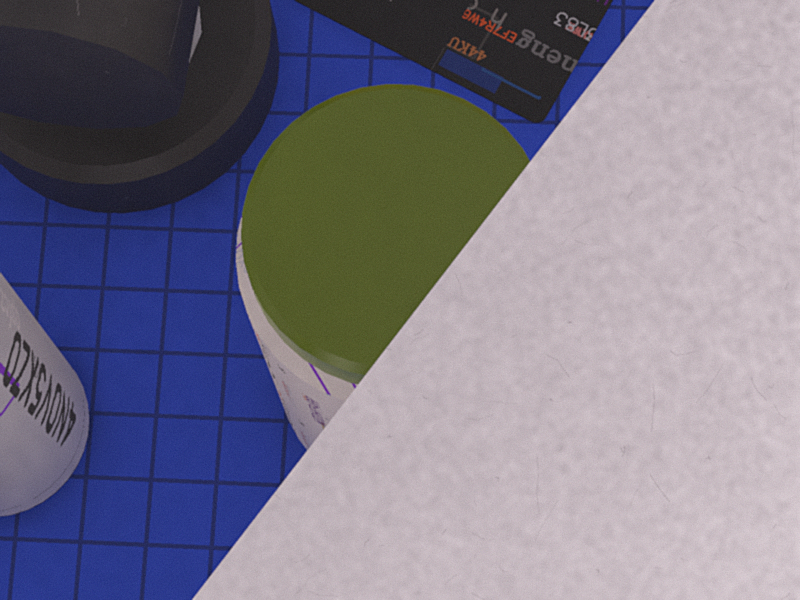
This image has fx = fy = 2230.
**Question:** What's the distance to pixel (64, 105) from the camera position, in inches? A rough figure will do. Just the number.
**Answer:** 23

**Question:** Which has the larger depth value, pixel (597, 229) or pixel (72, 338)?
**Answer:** pixel (72, 338)

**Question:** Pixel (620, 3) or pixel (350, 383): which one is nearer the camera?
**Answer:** pixel (350, 383)

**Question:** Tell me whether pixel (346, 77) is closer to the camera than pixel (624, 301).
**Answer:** No.

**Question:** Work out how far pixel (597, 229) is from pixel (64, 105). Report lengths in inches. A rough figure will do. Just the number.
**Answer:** 12

